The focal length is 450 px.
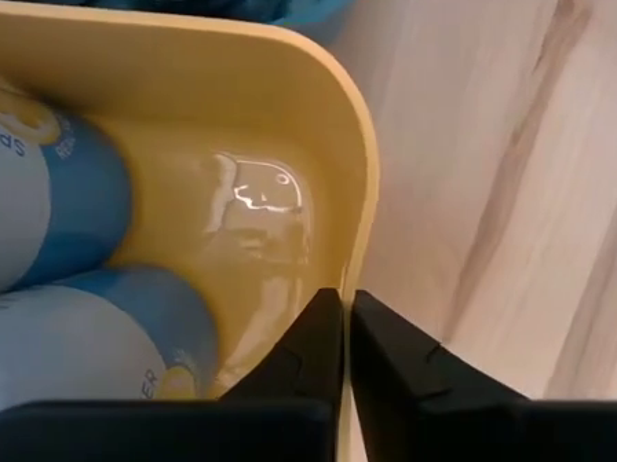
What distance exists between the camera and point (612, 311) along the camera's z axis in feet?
0.565

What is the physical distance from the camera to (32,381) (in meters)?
0.087

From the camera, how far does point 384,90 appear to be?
6.78 inches

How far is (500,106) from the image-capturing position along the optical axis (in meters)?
0.170

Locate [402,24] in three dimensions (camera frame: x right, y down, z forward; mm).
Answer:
(36, -79, 170)

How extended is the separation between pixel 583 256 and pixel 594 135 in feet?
0.153

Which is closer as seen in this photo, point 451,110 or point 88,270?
point 88,270

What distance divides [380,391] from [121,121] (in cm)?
13.2

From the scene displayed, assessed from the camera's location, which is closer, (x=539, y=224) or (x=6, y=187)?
(x=6, y=187)

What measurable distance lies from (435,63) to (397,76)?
0.015m

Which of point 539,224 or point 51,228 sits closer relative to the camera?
point 51,228

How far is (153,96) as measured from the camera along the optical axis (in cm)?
13.5

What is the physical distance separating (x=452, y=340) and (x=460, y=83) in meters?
0.101

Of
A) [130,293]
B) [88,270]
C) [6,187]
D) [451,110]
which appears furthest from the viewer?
[451,110]

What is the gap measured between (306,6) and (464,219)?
0.332ft

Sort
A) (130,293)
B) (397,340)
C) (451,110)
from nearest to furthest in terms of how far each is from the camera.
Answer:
(397,340) < (130,293) < (451,110)

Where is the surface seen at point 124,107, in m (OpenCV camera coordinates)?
(-0.061, -0.041, 0.148)

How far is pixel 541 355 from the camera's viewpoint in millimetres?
175

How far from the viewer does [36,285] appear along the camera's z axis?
0.379ft

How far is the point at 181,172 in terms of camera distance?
6.51 inches

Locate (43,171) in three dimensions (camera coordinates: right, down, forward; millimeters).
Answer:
(-70, -16, 117)

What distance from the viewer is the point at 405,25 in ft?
0.558

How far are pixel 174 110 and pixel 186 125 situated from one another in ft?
0.039
